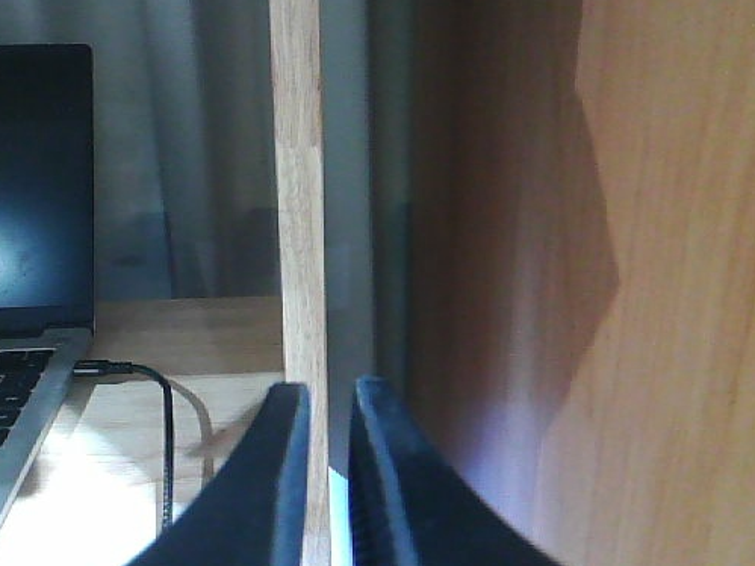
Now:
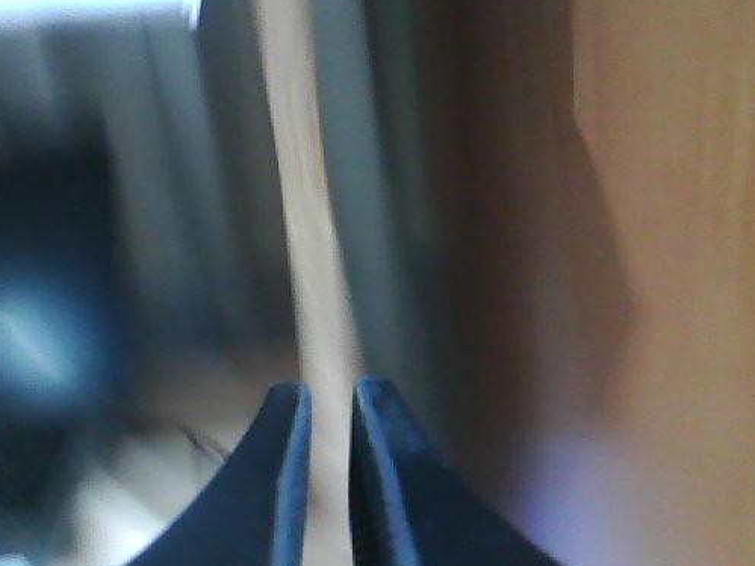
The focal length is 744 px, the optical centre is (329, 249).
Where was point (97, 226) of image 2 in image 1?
[78, 165]
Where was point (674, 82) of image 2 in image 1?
[680, 58]
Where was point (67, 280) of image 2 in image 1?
[44, 218]
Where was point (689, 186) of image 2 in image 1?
[685, 163]
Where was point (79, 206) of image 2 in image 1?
[60, 143]
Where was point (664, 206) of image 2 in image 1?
[658, 182]
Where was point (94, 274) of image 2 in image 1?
[72, 214]
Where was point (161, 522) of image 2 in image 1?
[130, 464]
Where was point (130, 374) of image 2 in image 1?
[102, 318]
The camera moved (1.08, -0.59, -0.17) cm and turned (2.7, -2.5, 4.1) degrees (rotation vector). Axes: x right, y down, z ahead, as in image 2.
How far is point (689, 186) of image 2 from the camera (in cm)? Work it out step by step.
Match in image 1: (685, 163)
Lens distortion: small
Without the rotation = (685, 163) rotated by (-2.7, 2.5, -4.1) degrees = (718, 170)
Parallax in x = 718 - 689 = 29 px
Pixels from centre = 718 - 329 = 389 px
Depth = (focal length * move right - pixels from centre * move ahead) / parallax = (744 * 1.08 - 389 * (-0.17)) / 29 = (803.52 - (-66.13)) / 29 = 869.65 / 29 = 30.0 cm
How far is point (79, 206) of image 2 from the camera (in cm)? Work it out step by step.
Match in image 1: (60, 143)
Lens distortion: small
Without the rotation = (60, 143) rotated by (-2.7, 2.5, -4.1) degrees = (92, 198)
Parallax in x = 92 - 79 = 13 px
Pixels from centre = 92 - 329 = -237 px
Depth = (focal length * move right - pixels from centre * move ahead) / parallax = (744 * 1.08 - (-237) * (-0.17)) / 13 = (803.52 - 40.29) / 13 = 763.23 / 13 = 58.7 cm
